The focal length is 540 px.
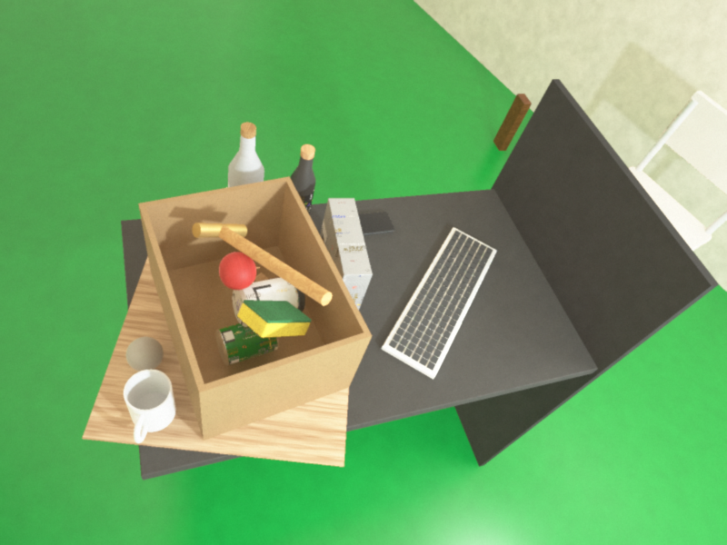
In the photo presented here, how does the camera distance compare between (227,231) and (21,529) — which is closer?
(227,231)

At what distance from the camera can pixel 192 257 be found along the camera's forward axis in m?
1.177

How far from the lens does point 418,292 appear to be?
127.8 cm

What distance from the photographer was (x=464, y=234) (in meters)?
1.419

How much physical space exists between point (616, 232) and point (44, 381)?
1737 mm

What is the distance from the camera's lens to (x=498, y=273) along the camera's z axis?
54.56 inches

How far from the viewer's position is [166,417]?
3.156 ft

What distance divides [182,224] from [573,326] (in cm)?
95.4

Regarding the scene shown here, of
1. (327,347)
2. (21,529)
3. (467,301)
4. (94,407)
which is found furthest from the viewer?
(21,529)

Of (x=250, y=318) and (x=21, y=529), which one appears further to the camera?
(x=21, y=529)

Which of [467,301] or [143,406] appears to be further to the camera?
[467,301]

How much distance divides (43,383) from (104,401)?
93.1 centimetres

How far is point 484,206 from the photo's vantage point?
1525 mm

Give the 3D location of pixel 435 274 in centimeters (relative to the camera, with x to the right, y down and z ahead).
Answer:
(17.8, 0.6, 131.8)

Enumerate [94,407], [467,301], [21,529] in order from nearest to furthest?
[94,407] → [467,301] → [21,529]

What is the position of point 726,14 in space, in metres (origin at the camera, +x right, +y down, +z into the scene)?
(1.540, -1.096, 2.272)

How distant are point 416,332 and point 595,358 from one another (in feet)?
1.461

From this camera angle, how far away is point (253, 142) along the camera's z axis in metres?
1.087

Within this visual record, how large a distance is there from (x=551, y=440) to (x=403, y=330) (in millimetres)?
1109

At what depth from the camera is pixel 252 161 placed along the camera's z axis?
3.669 ft

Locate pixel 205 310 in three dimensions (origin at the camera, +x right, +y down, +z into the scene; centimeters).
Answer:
(-33.6, 8.0, 114.2)

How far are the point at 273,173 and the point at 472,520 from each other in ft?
5.451

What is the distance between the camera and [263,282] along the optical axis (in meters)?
1.042
